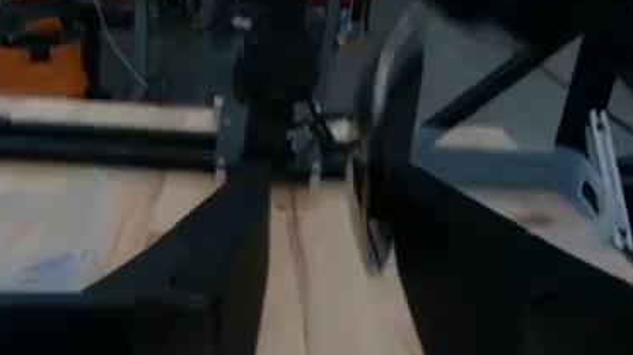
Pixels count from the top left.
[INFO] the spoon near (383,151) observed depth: 10 cm
